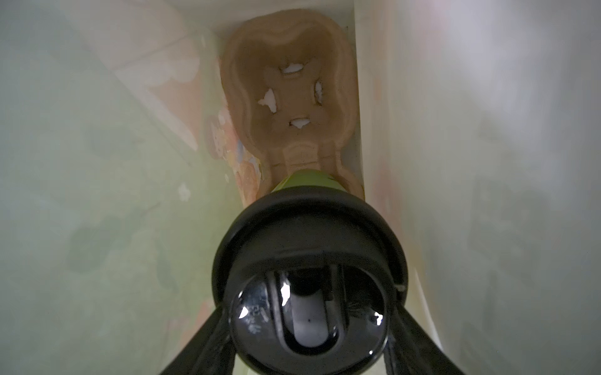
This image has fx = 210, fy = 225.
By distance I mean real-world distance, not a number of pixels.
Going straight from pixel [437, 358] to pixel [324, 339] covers 4 cm.
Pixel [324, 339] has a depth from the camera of 8 cm.
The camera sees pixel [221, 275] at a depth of 9 cm.
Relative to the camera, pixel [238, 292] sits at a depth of 7 cm.
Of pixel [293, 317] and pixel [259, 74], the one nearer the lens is pixel [293, 317].
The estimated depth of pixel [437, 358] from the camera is 7 cm.
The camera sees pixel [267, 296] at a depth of 7 cm.
